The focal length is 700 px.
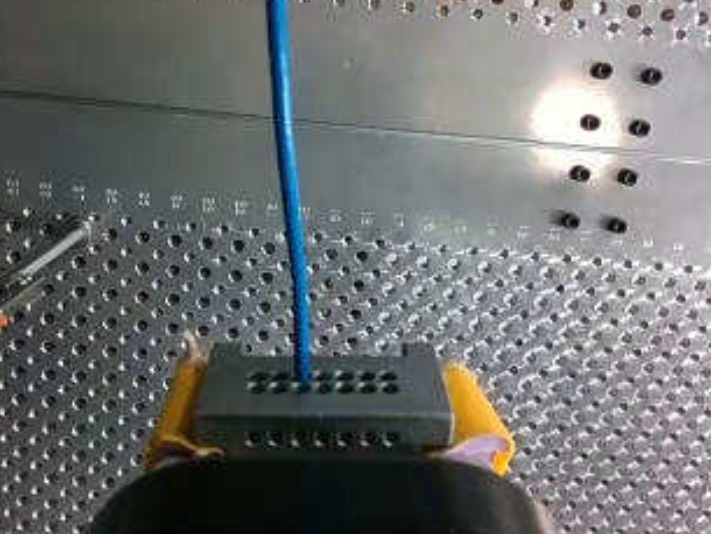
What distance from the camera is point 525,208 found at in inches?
17.70

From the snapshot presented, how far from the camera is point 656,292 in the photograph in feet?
1.547

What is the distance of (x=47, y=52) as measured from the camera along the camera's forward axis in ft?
1.324

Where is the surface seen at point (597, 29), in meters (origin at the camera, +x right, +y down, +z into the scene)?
(0.140, -0.138, 0.422)

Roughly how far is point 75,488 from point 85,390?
3.04 inches

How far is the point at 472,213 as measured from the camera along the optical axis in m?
0.448

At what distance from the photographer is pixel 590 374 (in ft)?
1.592

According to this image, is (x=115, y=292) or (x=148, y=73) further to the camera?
(x=115, y=292)

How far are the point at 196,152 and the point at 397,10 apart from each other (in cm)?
14.4

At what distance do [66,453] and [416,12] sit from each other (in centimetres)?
36.8

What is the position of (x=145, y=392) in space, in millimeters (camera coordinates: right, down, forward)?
(-142, 85, 467)

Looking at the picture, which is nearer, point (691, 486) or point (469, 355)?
point (469, 355)

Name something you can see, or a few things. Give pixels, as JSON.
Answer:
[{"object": "grey connector", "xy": [325, 397]}, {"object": "blue cable", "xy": [285, 159]}]

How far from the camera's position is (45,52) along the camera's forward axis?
0.403 m

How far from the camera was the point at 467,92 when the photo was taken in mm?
427

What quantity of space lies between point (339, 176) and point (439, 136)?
2.58 inches

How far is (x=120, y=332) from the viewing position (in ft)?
1.488

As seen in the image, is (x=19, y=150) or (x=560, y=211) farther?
(x=560, y=211)
